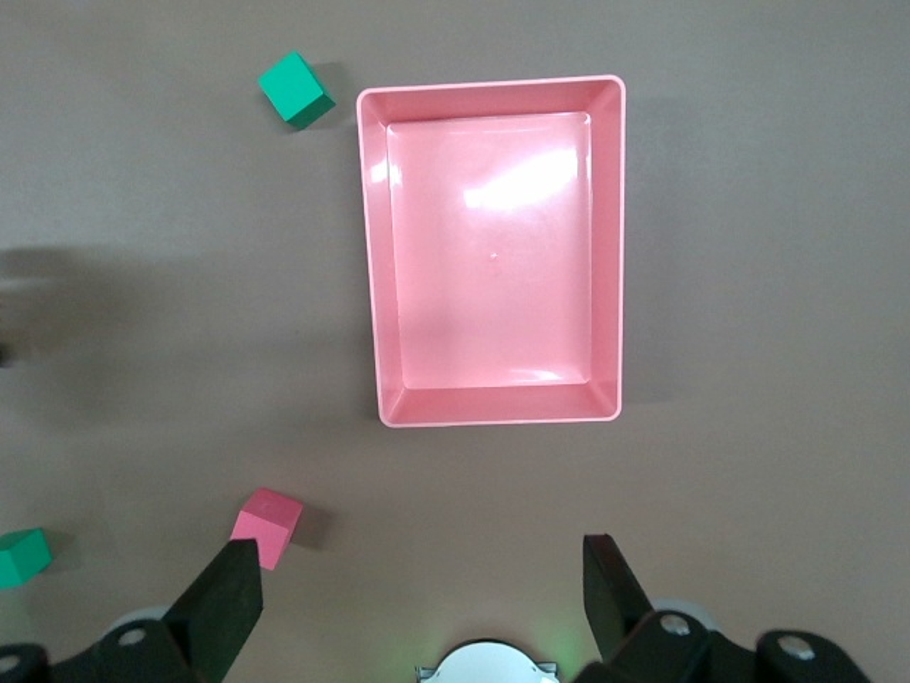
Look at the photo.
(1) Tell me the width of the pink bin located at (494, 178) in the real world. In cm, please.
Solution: 24.9 centimeters wide.
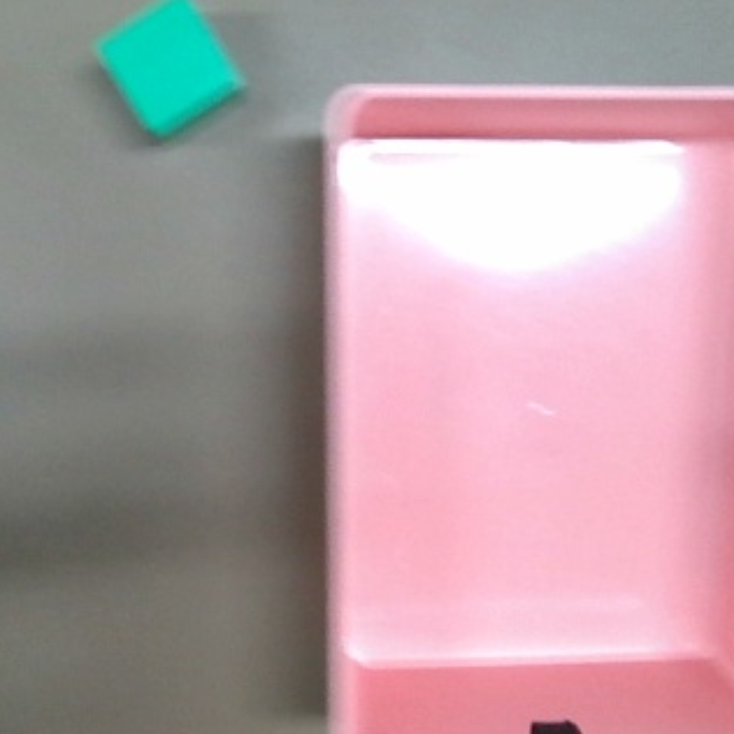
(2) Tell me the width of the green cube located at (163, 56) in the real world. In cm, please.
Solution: 5.0 centimeters wide.
